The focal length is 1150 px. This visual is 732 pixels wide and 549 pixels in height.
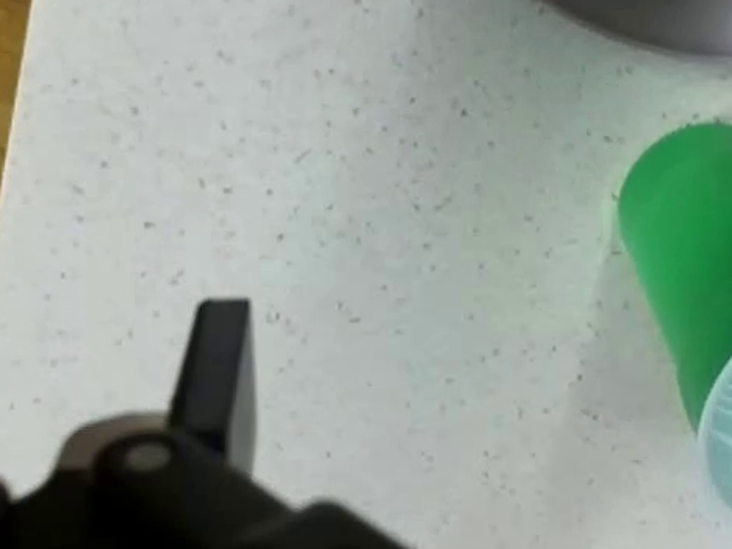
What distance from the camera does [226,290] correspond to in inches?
15.00

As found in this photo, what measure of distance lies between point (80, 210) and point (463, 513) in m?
0.191

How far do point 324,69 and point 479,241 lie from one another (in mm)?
82

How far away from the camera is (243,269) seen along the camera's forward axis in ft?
1.241

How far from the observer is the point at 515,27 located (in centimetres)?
34.6

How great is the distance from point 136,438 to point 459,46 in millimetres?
251

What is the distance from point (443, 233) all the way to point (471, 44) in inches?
2.60

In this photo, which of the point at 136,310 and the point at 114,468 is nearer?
the point at 114,468

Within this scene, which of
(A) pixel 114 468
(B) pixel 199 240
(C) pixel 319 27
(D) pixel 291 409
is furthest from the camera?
(D) pixel 291 409

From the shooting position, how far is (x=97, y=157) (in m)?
0.351

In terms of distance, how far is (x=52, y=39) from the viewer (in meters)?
0.330

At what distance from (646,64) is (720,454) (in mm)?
121

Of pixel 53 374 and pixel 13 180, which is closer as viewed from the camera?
pixel 13 180

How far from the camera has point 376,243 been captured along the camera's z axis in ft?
1.243

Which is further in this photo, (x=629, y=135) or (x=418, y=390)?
(x=418, y=390)

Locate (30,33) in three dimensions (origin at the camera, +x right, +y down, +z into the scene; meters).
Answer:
(-0.098, -0.070, 0.329)

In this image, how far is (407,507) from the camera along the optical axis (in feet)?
1.448

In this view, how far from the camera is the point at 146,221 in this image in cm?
36.5

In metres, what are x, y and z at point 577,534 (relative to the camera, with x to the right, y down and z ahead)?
(0.084, 0.102, 0.461)

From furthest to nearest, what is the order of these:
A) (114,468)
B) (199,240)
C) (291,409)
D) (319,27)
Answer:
(291,409) > (199,240) > (319,27) > (114,468)

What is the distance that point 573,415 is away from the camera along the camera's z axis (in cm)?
42.8

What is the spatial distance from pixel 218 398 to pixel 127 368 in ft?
0.884

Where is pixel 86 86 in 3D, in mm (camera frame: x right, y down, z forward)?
(-84, -56, 339)
